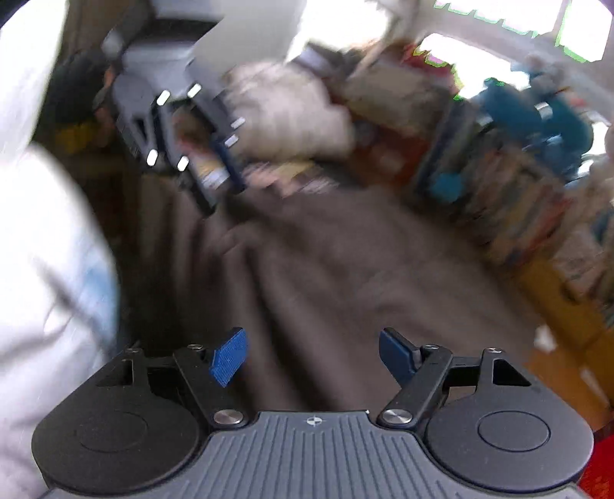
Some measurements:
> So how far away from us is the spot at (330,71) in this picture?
about 74.3 cm
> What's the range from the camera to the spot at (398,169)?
about 70.1 cm
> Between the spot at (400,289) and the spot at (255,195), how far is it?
about 22.4 cm
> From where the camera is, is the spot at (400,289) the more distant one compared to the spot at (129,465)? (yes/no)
yes
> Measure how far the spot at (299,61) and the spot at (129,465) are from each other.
about 88.5 cm
